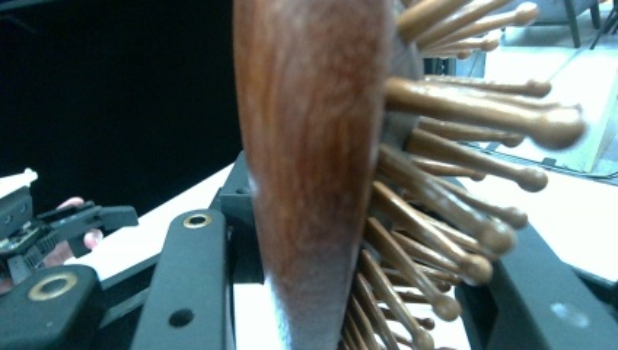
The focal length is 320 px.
[request] What's the z-distance of the point at [191, 156] from the camera?
A) 7386 mm B) 2236 mm C) 4064 mm D) 1230 mm
[reply] D
[request] What's the distance between the point at [182, 180] and the point at [500, 277]?
A) 2189 mm B) 1300 mm C) 772 mm
[reply] B
[request] Do you think the point at [500, 277] or the point at [94, 73] is closer to the camera?
A) the point at [94, 73] B) the point at [500, 277]
[reply] B
[request] Estimate the distance from the camera to the point at [182, 180].
A) 702 mm B) 1247 mm C) 2215 mm
[reply] B
